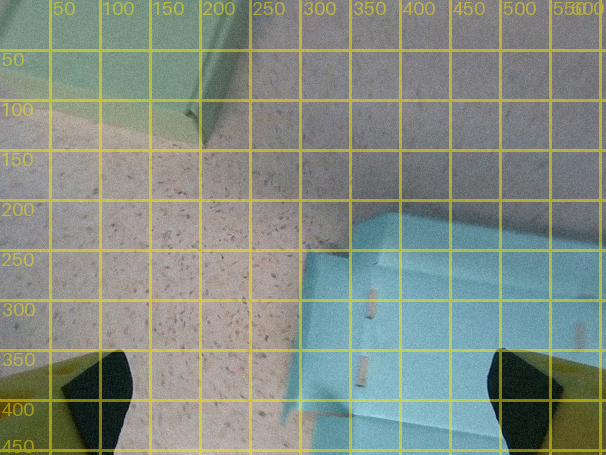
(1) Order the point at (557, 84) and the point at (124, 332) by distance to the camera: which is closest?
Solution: The point at (124, 332).
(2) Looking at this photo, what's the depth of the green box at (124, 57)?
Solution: 24.7 centimeters.
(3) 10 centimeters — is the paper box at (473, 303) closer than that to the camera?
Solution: No.
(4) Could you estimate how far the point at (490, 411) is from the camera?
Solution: 24.4 centimeters.
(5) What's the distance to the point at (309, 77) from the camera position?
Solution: 29.1 centimeters.
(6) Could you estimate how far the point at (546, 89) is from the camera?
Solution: 29.2 centimeters.
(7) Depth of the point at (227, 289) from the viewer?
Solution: 25.7 centimeters.
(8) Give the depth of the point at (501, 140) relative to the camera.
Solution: 28.3 centimeters.
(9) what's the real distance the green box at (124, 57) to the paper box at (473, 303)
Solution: 29.3 centimeters.
